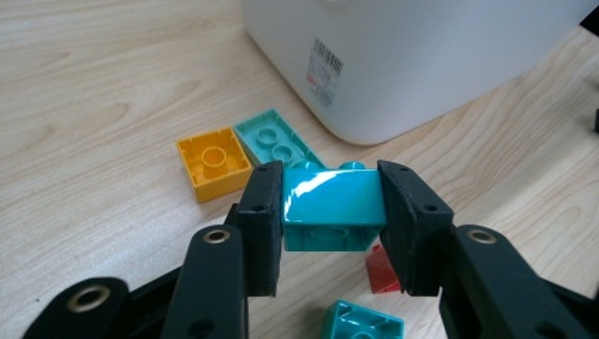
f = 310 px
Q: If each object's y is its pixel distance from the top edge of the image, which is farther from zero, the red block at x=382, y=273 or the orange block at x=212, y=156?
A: the red block
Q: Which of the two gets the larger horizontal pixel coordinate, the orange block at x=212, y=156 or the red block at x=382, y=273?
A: the red block
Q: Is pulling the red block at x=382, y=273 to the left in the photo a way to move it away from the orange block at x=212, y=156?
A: no
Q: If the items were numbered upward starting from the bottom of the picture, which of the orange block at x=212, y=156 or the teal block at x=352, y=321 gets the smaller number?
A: the teal block
